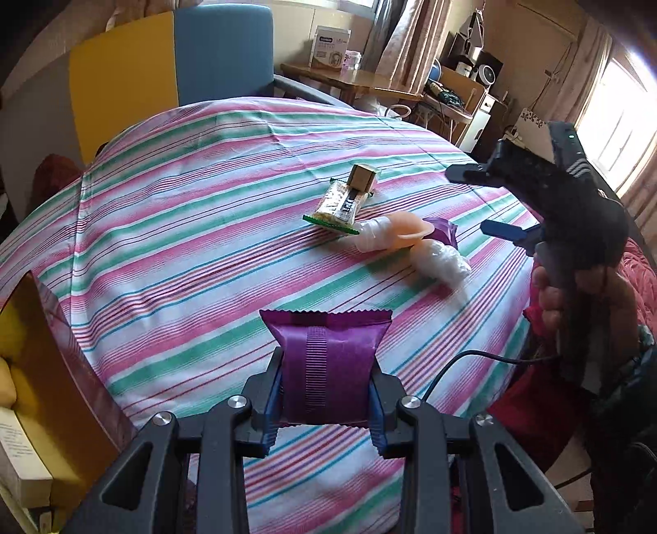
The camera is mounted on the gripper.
- What's the camera depth reading for the spot at pixel (439, 116)? Use cm.
- It's roughly 151.0 centimeters from the lens.
- Which is the more distant of the spot at pixel (472, 369) and the spot at pixel (267, 187)?
- My answer is the spot at pixel (267, 187).
- Which of the spot at pixel (420, 79) and the spot at pixel (304, 154) is at the greater distance from the camera?
- It would be the spot at pixel (420, 79).
- Which has the larger distance to the camera, the spot at pixel (345, 449) or the spot at pixel (243, 434)?
- That would be the spot at pixel (345, 449).
- how far is the spot at pixel (472, 369) from the spot at pixel (304, 154) in real life
Use cm.
- That's roughly 38.6 centimeters.
